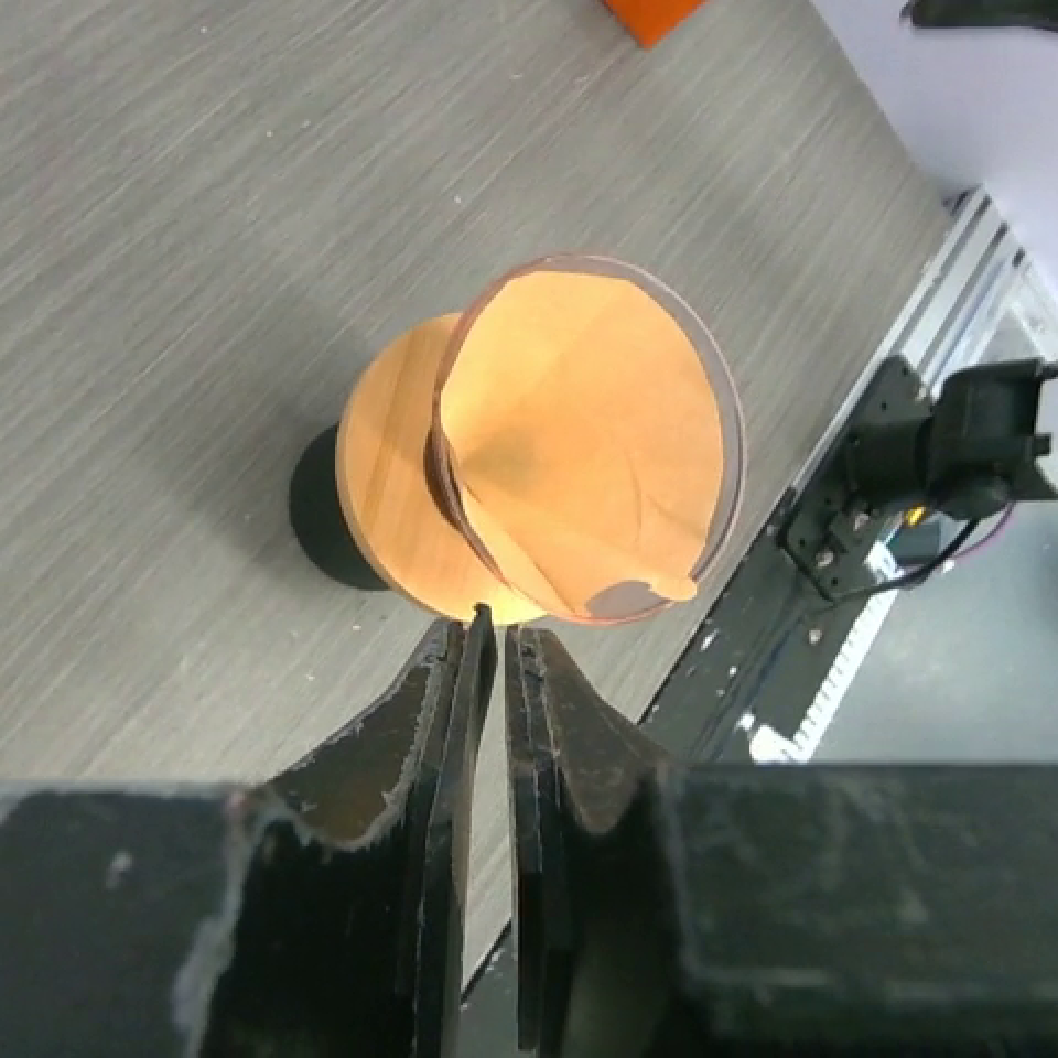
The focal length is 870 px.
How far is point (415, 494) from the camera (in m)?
0.312
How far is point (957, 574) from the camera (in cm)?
68.6
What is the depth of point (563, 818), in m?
0.067
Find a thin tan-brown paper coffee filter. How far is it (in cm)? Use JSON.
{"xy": [578, 406], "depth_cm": 31.5}
